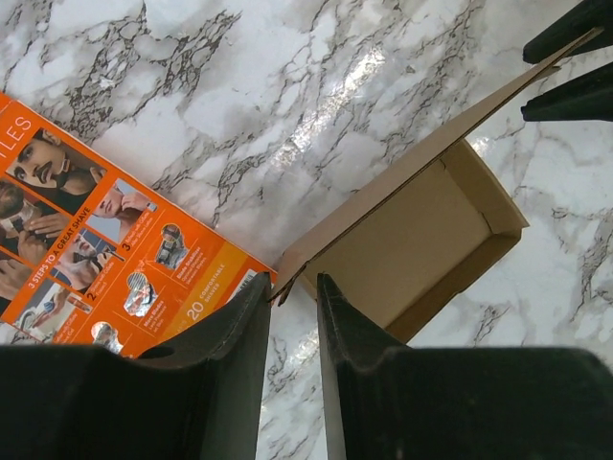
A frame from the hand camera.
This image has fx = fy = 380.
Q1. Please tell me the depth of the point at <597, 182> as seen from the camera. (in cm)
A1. 27.8

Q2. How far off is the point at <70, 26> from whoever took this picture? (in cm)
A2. 22.0

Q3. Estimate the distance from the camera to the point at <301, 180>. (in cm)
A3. 24.3

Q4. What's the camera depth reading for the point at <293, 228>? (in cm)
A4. 24.2

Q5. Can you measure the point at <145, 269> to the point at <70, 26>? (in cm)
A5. 15.3

